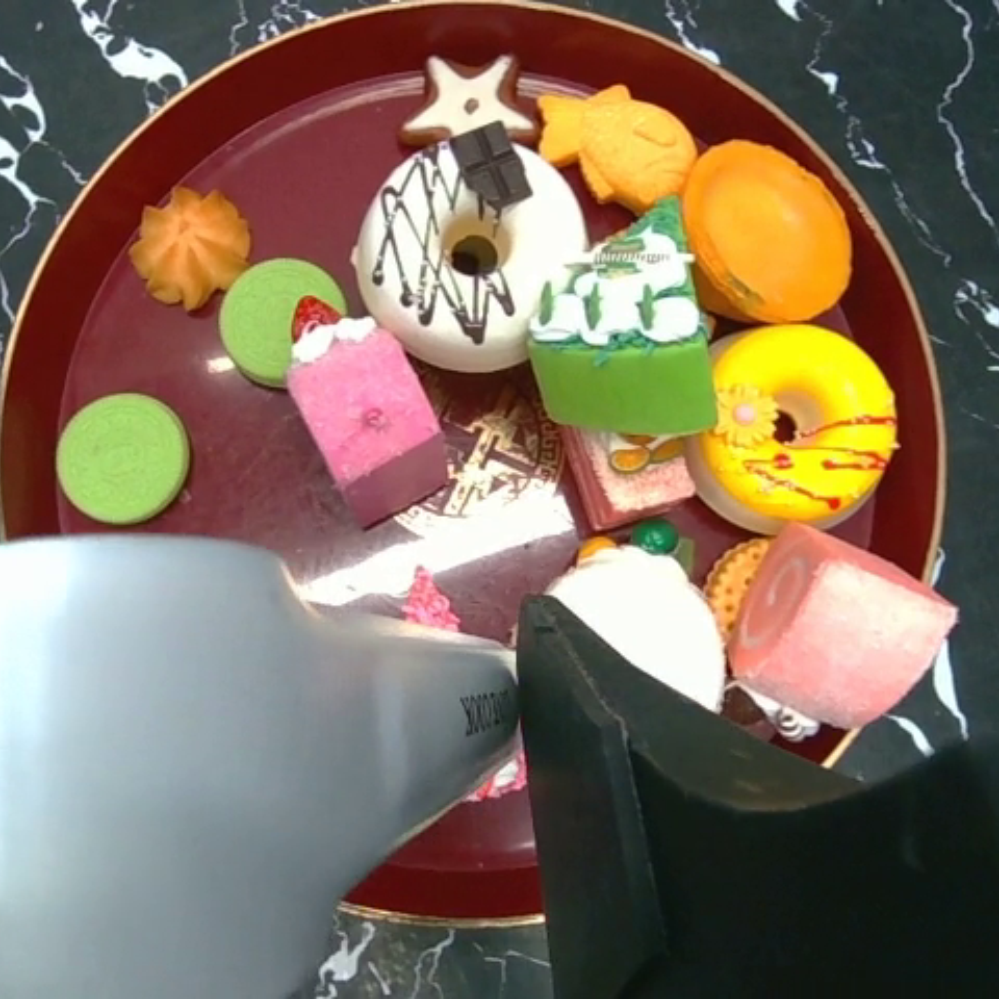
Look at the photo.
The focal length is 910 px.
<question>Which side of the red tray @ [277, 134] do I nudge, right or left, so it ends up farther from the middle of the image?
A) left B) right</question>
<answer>B</answer>
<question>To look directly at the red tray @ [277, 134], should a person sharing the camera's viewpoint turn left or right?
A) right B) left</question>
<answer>B</answer>
